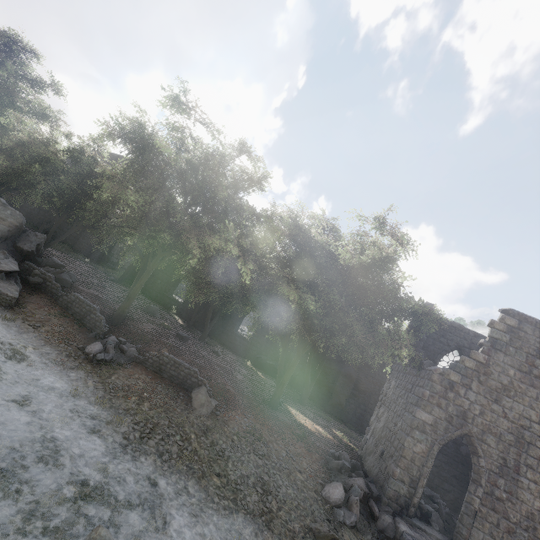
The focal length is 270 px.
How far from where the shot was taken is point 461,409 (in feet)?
37.0

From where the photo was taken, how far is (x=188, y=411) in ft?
35.8

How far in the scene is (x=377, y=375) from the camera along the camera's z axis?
24734 millimetres

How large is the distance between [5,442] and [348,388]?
76.5ft

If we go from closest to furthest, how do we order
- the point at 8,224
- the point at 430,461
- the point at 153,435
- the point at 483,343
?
the point at 153,435 < the point at 430,461 < the point at 483,343 < the point at 8,224

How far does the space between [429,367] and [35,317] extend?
1752cm

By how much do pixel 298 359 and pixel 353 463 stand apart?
5.33 m

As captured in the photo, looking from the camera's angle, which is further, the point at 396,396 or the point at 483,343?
the point at 396,396

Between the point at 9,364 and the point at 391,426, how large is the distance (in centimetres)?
1585

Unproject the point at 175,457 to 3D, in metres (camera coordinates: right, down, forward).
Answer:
(-3.01, 5.95, 8.55)

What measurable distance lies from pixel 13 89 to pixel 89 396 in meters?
23.7

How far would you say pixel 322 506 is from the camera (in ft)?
32.5

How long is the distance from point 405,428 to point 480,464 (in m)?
2.75

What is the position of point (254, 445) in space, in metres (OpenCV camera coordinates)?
(-0.64, 7.15, 11.02)

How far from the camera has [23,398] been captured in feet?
26.0

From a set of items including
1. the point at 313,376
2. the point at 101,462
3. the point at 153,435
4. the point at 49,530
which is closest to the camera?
the point at 49,530

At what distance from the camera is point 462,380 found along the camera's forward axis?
1157 centimetres

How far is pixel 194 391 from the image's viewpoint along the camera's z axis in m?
11.5

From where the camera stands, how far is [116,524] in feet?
20.1

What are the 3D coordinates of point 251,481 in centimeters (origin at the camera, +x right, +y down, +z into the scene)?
(-65, 723, 924)

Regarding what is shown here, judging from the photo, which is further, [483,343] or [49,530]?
[483,343]

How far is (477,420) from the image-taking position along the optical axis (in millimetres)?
11109

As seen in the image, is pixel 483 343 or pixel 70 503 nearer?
pixel 70 503
